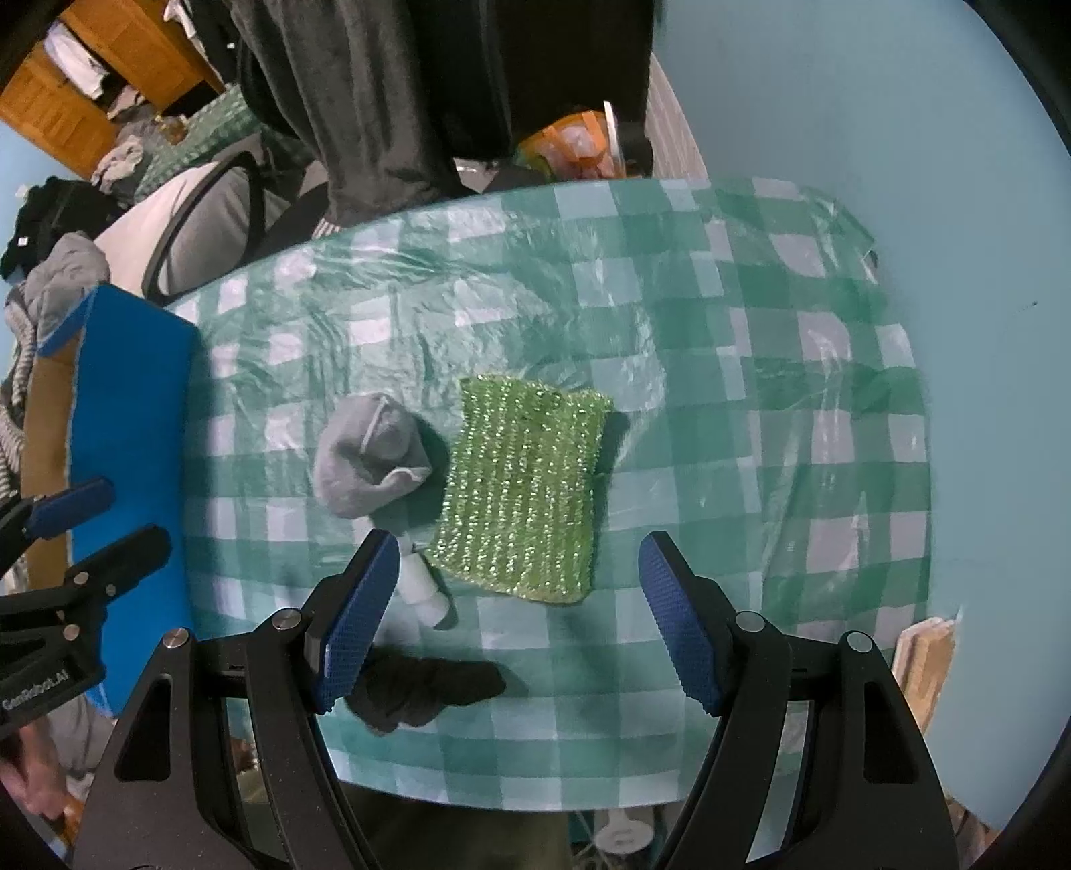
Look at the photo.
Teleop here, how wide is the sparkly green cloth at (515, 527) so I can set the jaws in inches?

2.8

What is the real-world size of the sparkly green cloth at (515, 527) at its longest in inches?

4.1

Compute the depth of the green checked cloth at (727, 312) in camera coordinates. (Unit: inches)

7.9

